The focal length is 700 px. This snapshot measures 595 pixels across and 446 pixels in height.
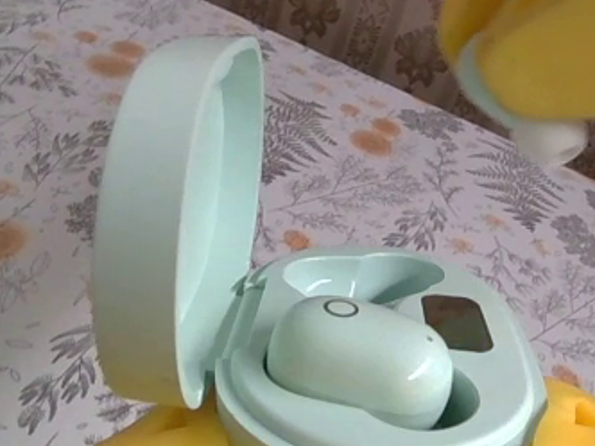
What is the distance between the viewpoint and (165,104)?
0.222 ft

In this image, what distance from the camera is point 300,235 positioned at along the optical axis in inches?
19.62

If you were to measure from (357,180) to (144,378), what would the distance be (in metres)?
0.510

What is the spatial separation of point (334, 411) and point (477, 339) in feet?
0.081

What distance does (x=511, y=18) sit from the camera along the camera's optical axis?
4.14 inches

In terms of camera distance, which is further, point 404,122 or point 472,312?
point 404,122

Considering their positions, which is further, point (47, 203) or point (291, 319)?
point (47, 203)

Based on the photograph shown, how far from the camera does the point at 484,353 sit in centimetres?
8.5

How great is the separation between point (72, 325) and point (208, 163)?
31.7 centimetres

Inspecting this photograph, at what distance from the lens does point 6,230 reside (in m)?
0.432

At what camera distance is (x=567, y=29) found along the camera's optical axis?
9.5 centimetres

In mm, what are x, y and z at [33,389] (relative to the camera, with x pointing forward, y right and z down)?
(354, -126, 79)

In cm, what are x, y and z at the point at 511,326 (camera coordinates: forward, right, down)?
(9.2, 2.9, 1.4)

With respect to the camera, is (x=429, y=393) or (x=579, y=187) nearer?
(x=429, y=393)

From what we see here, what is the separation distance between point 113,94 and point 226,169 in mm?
505

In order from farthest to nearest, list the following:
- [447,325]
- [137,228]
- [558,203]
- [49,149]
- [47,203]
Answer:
[558,203] → [49,149] → [47,203] → [447,325] → [137,228]

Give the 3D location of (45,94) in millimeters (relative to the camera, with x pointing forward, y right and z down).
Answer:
(556, -194, -101)

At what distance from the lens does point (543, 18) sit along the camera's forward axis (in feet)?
0.321

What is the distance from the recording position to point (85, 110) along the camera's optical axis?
21.73 inches

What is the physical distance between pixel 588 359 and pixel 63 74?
1.522 feet

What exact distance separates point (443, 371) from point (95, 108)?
524mm

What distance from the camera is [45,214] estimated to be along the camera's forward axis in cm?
45.2

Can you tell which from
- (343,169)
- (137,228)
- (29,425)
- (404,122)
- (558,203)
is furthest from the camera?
(404,122)
